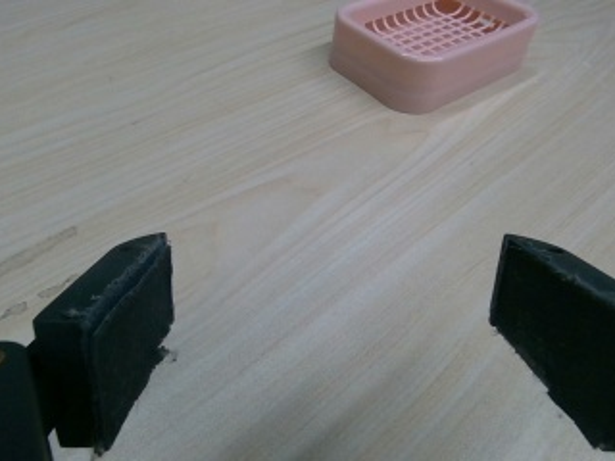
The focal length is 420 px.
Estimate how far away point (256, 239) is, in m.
0.188
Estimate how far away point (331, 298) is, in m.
0.170
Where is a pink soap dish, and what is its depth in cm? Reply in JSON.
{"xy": [385, 47], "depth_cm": 23.8}
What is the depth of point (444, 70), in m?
0.237
